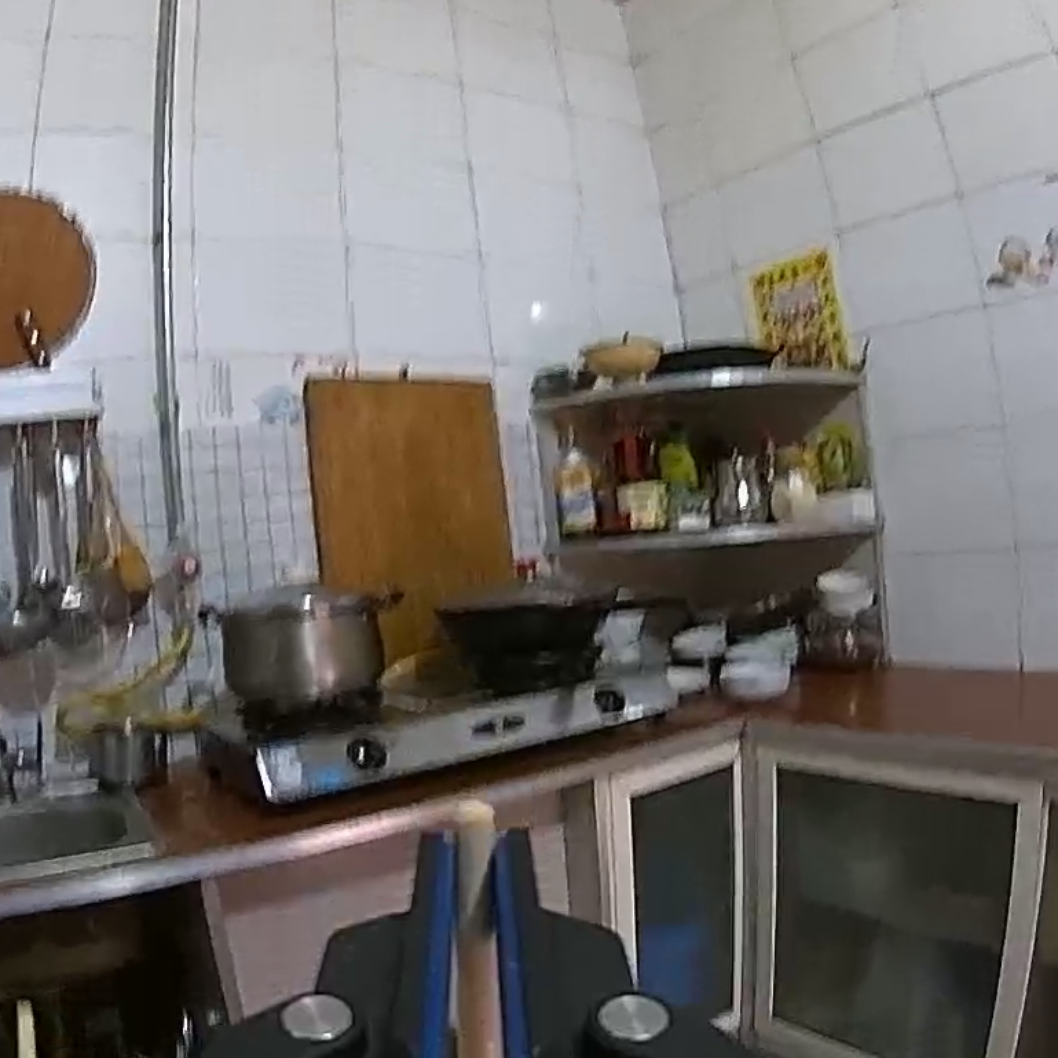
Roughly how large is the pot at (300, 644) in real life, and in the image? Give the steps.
Physical size ≈ 23.4 cm
Edge pixels: (222, 661), (377, 628)
Apparent size = √((377 − 222)² + (661 − 628)²) = 158 px
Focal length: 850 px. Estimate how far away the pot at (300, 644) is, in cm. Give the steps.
Depth = focal length × physical size ÷ apparent size = 850 × 23.4 ÷ 158 = 125.9 cm
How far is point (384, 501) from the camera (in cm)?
163.7
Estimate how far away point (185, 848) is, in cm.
93.6
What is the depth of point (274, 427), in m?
1.543
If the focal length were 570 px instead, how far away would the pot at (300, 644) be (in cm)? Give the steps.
Depth = focal length × physical size ÷ apparent size = 570 × 23.4 ÷ 158 = 84.4 cm
